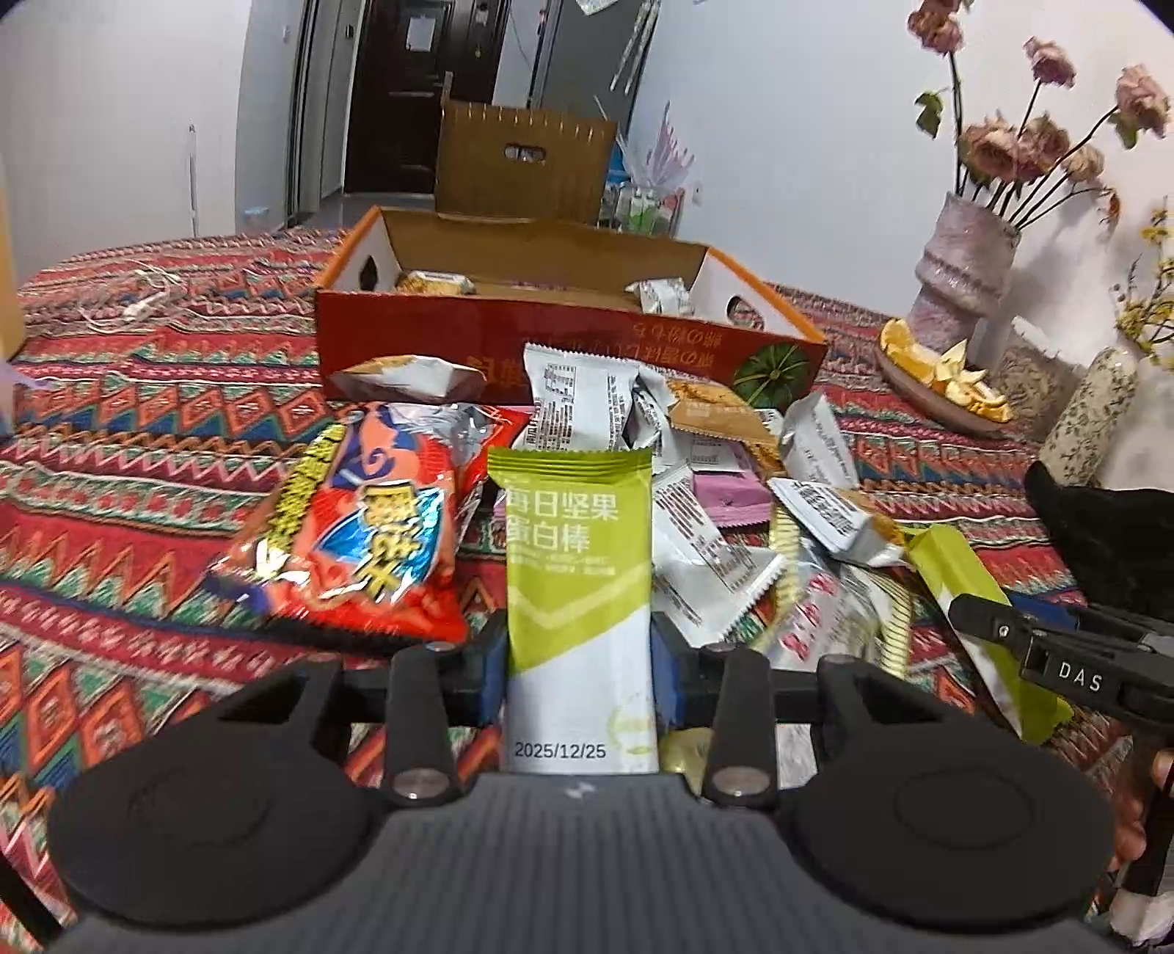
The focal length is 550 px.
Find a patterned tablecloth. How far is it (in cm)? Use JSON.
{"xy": [147, 412], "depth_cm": 25.7}
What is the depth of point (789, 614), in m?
0.206
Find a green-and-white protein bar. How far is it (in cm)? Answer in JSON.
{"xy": [580, 580], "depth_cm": 15.3}
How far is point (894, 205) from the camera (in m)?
0.854
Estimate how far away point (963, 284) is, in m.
0.563
